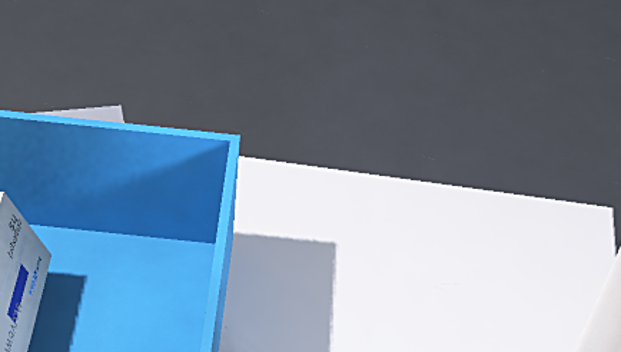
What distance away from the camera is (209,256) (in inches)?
38.73

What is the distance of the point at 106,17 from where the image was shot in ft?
7.125

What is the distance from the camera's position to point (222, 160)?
3.034ft

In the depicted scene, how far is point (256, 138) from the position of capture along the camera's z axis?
6.573 feet

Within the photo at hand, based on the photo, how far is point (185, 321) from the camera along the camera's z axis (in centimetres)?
93.8

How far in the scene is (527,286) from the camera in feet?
3.270
